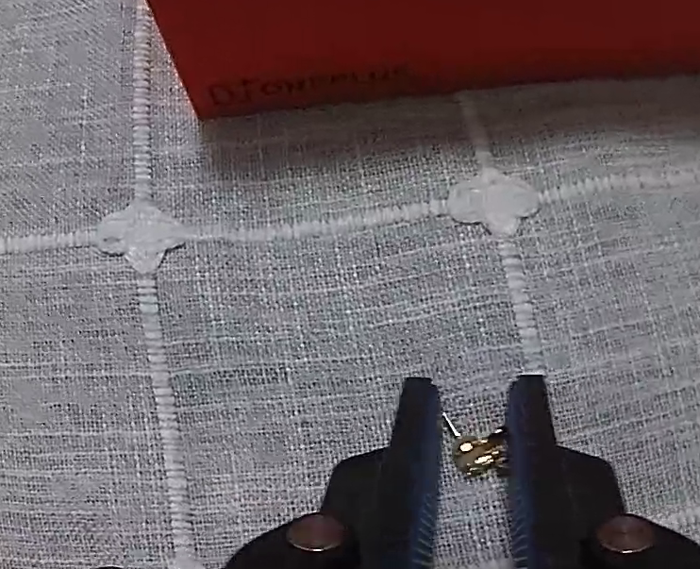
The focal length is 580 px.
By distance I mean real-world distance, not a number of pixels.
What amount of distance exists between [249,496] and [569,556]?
0.063m

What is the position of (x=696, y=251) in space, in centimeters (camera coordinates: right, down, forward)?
(7.2, -0.6, 13.2)

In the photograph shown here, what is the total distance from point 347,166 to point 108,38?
67 mm

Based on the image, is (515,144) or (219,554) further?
(515,144)

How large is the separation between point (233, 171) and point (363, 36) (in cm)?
3.9

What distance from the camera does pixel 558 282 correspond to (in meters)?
0.132

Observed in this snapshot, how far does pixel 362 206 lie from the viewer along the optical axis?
137 millimetres

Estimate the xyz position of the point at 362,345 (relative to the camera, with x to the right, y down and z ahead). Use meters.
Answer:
(0.002, 0.011, 0.130)

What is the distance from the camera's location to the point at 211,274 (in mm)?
134

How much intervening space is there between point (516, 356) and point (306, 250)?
0.045 meters

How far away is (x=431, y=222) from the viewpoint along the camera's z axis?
136 millimetres

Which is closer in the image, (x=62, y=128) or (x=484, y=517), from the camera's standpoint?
(x=484, y=517)

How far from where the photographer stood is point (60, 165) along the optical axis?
0.142 m

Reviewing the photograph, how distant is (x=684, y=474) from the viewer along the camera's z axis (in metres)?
0.120

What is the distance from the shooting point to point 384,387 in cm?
12.7

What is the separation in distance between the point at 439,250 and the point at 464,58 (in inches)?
1.54

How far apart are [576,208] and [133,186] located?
93 mm

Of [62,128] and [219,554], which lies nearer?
[219,554]

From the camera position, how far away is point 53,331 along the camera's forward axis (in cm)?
13.2

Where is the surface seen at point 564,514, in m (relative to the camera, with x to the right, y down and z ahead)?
(0.027, 0.031, 0.084)

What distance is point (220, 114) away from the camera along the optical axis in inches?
5.67
